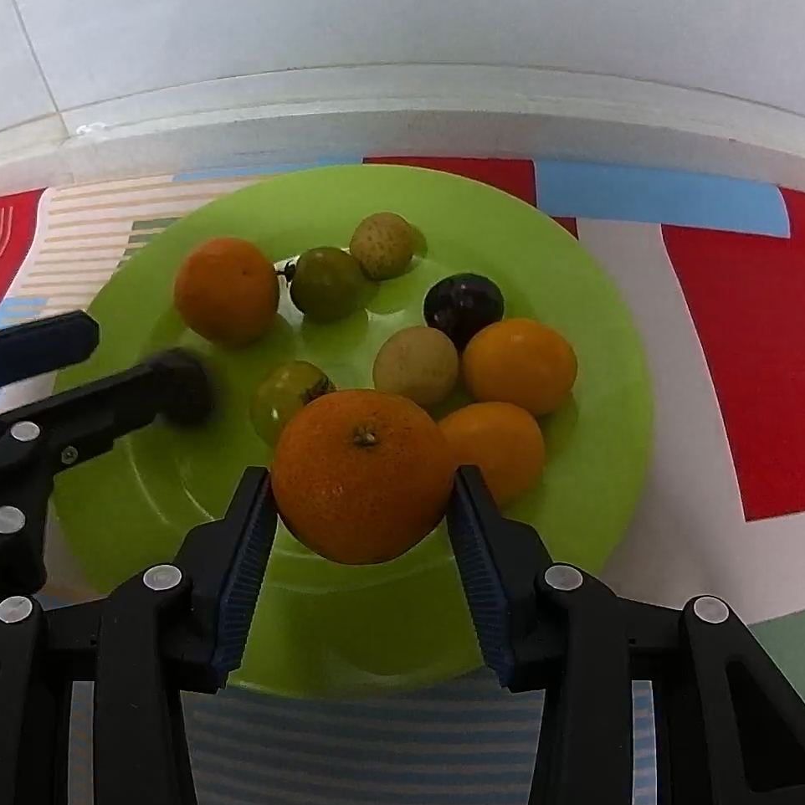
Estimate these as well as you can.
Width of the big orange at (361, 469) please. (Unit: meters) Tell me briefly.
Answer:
To fit around the big orange at (361, 469), the fingers should spread 0.039 metres.
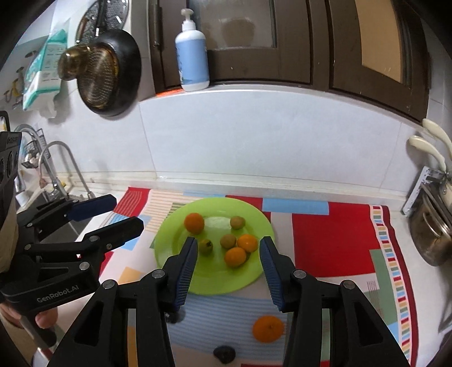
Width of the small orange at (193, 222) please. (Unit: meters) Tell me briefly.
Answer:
To fit around the small orange at (193, 222), the fingers should spread 0.040 metres.
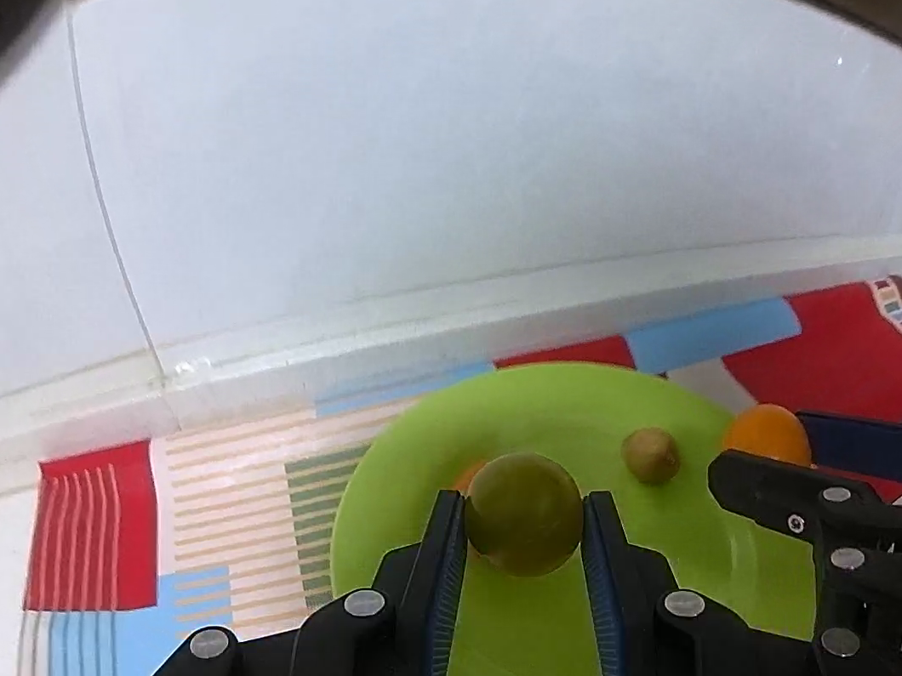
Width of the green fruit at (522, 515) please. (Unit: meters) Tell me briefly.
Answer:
To fit around the green fruit at (522, 515), the fingers should spread 0.025 metres.
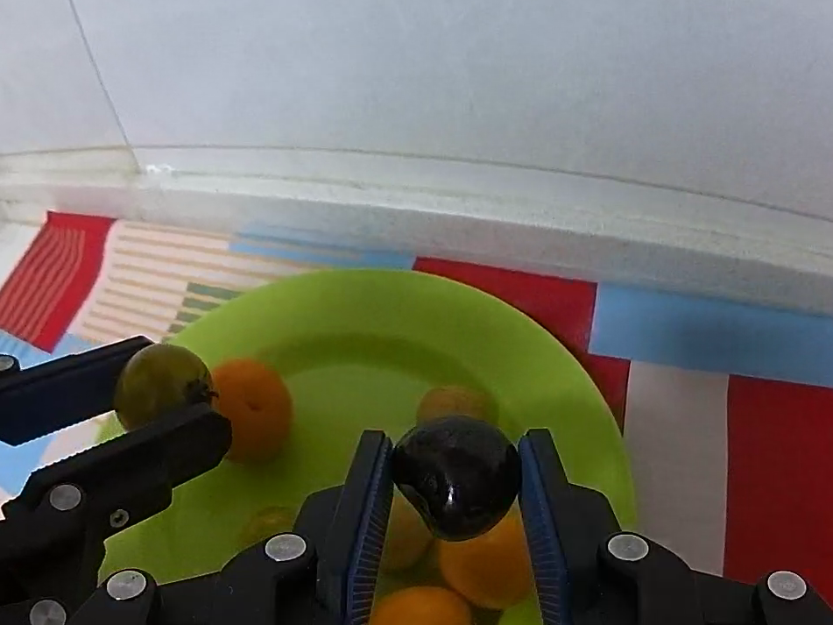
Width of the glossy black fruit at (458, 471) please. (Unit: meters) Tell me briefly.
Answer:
To fit around the glossy black fruit at (458, 471), the fingers should spread 0.025 metres.
